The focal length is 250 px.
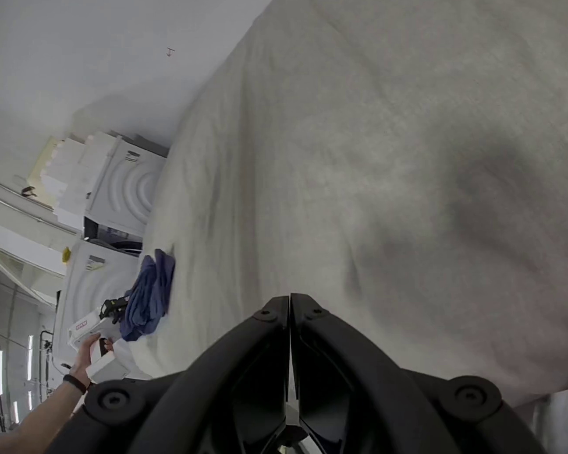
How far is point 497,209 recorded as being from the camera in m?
0.09

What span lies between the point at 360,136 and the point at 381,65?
2.82 inches

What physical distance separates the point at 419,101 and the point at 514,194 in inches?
3.60

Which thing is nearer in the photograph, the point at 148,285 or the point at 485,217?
the point at 485,217

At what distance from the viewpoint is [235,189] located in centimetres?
33.5

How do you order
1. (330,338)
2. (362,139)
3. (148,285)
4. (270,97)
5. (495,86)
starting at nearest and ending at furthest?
(330,338), (495,86), (362,139), (270,97), (148,285)

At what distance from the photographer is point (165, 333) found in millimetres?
459

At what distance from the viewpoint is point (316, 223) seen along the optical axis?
0.648 feet

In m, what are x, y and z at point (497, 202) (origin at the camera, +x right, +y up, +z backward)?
(0.107, 0.008, -0.095)

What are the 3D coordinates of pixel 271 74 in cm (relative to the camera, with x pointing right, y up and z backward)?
(-2.3, 24.8, -35.5)

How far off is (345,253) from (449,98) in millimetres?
126

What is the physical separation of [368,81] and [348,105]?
0.03 metres

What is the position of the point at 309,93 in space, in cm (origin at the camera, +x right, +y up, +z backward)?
(2.8, 14.9, -24.9)

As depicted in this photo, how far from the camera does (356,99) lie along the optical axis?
0.618 ft

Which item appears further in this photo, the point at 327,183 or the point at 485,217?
the point at 327,183

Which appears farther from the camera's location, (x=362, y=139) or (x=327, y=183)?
(x=327, y=183)

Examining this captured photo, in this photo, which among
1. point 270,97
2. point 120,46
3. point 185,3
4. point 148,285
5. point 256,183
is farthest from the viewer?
point 120,46

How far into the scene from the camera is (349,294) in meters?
0.16

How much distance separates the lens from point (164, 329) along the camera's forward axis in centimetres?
47.2

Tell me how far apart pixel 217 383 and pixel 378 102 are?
0.20 meters

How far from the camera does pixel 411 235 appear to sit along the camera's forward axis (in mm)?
132

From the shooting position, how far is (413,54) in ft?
0.48

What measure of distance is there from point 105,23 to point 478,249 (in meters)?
1.50
